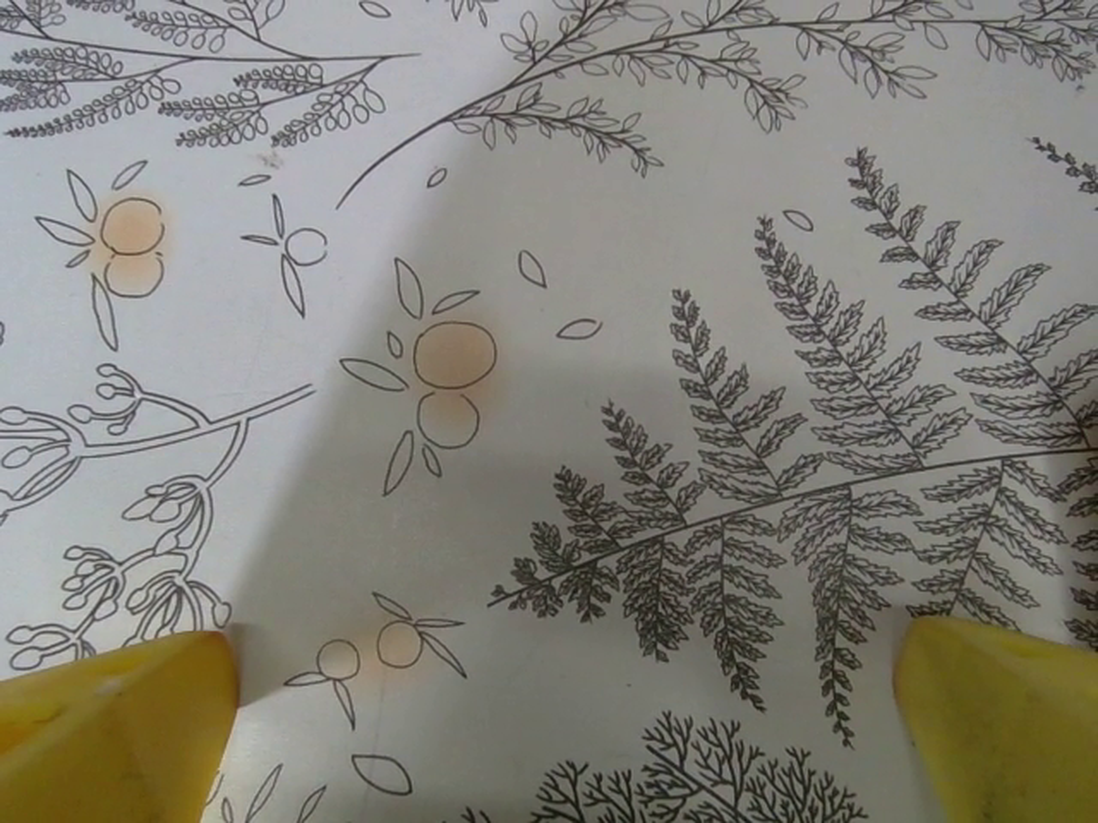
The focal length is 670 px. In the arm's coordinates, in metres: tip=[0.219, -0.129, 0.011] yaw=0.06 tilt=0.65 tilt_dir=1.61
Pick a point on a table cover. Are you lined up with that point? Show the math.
Table cover: at (567, 258)
Where the gripper would land if it went straight down: (567, 655)
Gap right in the picture ≈ 0.001 m
Gap up in the picture ≈ 0.060 m
Picture right, in the arm's axes = (cos(yaw), sin(yaw)) = (cos(0.06), sin(0.06)) = (0.998, 0.060)
Picture up, in the arm's axes = (-sin(yaw), cos(yaw)) = (-0.060, 0.998)
Move = gap right × picture right + gap up × picture up = 0.001 × (0.998, 0.060) + 0.060 × (-0.060, 0.998) = (-0.003, 0.060) m
Goal = tip + move = (0.219, -0.129) + (-0.003, 0.060) = (0.216, -0.069) m
Distance to move = √((-0.003)² + 0.060²) = 0.060 m
Lined up (within 0.02 m)? 0.060 ≥ 0.02, so no
